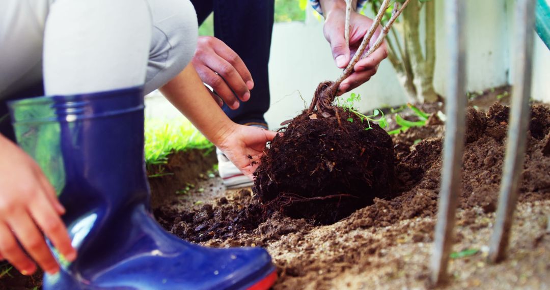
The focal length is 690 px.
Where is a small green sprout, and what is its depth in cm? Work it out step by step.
Position in the image: (362, 116)
Edges: (337, 98), (386, 125)
Apparent size = √((386 - 337)² + (125 - 98)²) = 56 px
True size ≈ 9.7 cm
Depth = focal length · true size / apparent size = 690 · 9.7 / 56 = 119.5 cm
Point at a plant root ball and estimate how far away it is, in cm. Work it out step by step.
Position in the image: (326, 168)
Edges: (252, 187), (393, 151)
Apparent size = √((393 - 252)² + (187 - 151)²) = 146 px
True size ≈ 23.5 cm
Depth = focal length · true size / apparent size = 690 · 23.5 / 146 = 111.1 cm
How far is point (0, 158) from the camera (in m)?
0.76
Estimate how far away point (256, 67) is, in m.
1.55
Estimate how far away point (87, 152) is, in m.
0.82
